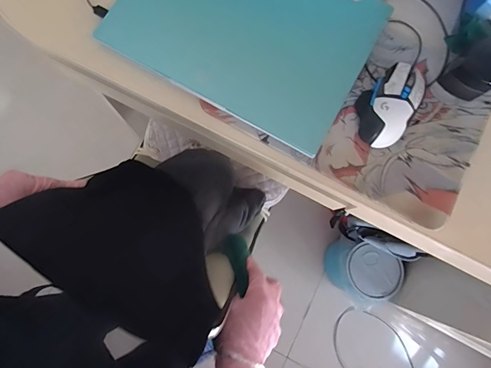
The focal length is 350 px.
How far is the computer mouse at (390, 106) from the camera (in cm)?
47.1
